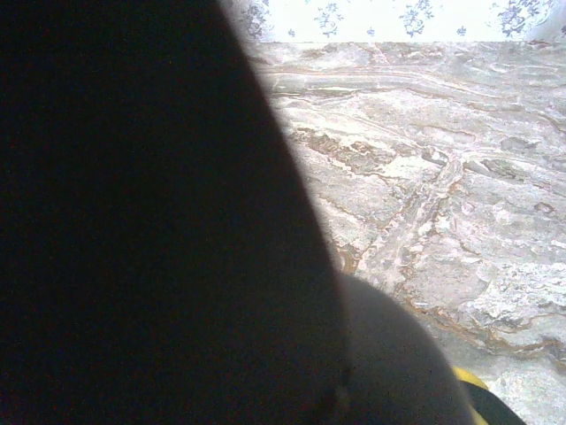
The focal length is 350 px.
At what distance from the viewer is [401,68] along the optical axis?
1.458ft

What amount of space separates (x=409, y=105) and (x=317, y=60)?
0.519 feet

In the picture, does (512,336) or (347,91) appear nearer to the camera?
(512,336)

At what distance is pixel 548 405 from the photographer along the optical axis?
8.73 inches

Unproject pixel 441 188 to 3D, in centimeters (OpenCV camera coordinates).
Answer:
(15.1, -2.4, 33.0)

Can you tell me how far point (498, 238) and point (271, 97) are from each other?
311 mm

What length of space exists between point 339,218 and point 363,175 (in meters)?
0.058

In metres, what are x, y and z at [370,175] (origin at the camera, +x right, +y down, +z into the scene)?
(0.089, -0.038, 0.353)

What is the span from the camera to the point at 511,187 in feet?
1.043

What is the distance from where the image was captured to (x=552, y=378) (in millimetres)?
229

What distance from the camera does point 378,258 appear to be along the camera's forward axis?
0.983ft

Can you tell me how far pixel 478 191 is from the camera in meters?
0.321

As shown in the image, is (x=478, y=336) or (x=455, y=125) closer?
(x=478, y=336)

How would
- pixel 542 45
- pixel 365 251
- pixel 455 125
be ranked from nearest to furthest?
pixel 365 251
pixel 455 125
pixel 542 45

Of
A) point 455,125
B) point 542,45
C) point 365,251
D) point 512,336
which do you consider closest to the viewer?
point 512,336

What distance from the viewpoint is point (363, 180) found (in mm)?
351

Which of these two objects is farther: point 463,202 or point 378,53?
point 378,53

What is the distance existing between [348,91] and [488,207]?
0.221m

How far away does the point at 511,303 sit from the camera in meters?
0.260

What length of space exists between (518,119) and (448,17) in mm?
172

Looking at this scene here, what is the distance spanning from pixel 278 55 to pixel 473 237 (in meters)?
0.375

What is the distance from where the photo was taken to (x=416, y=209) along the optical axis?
1.055 ft

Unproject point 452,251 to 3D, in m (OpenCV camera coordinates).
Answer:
(0.143, 0.033, 0.292)
